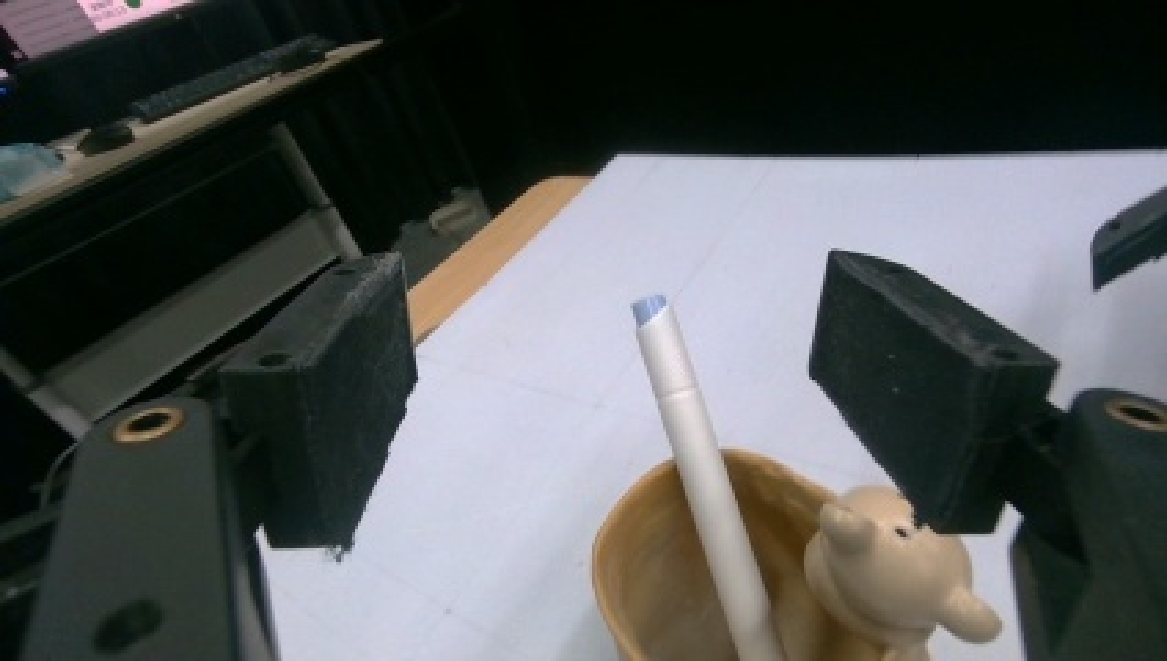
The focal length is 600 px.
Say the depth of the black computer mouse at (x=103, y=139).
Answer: 39.9in.
